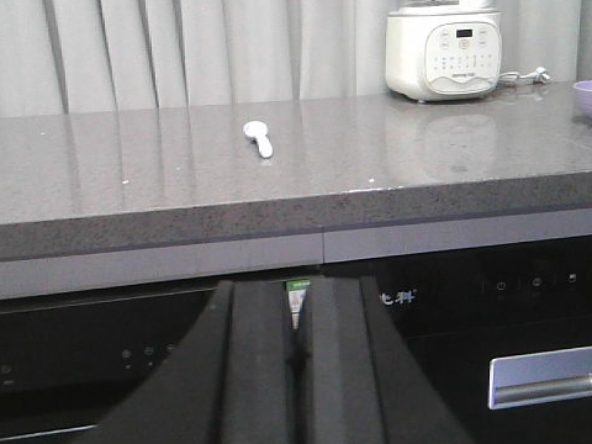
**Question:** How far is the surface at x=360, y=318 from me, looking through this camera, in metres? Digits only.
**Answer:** 0.102

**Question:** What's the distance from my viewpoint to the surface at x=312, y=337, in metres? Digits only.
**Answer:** 0.096

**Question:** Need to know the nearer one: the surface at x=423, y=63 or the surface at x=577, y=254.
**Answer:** surface at x=577, y=254

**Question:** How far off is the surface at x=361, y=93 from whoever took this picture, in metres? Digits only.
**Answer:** 1.299

